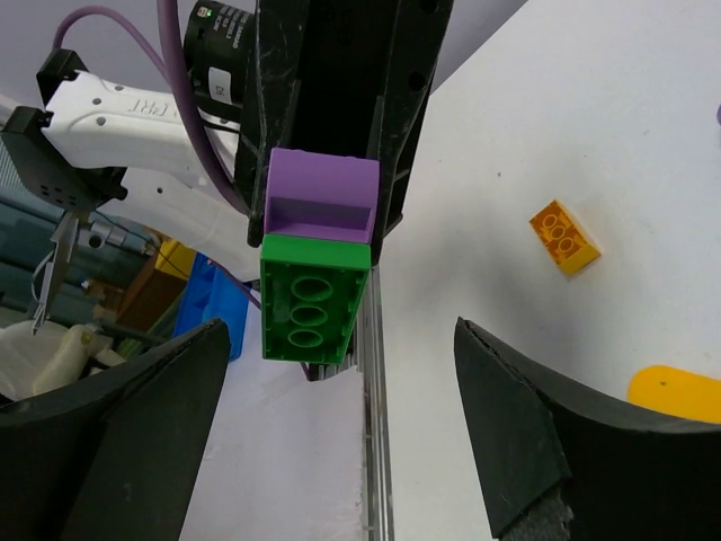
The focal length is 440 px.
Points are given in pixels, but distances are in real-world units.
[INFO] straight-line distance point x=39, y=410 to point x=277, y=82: 5 in
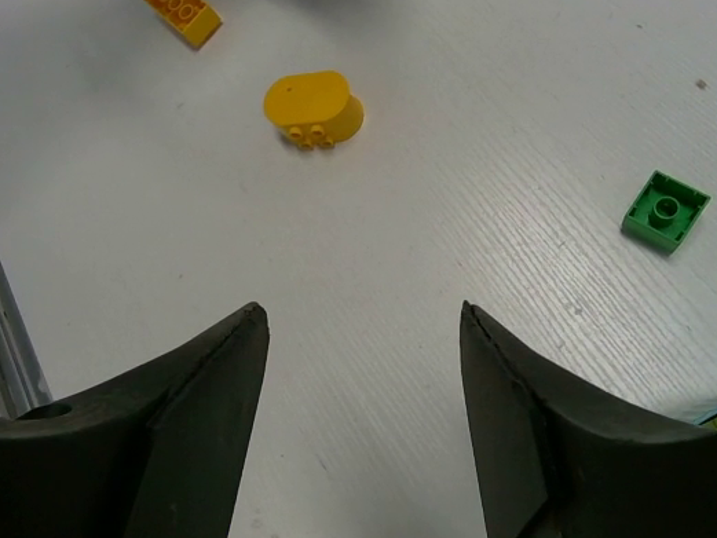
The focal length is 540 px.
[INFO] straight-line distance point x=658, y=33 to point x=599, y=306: 7 in
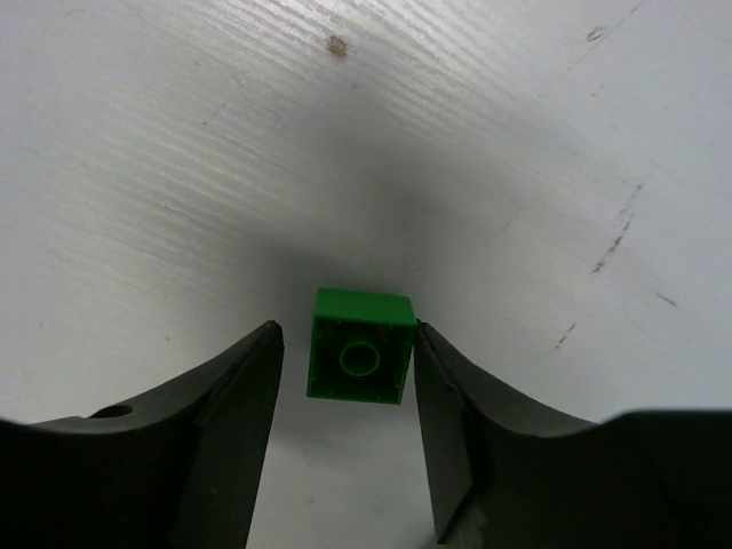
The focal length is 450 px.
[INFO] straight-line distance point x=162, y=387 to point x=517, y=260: 5 in
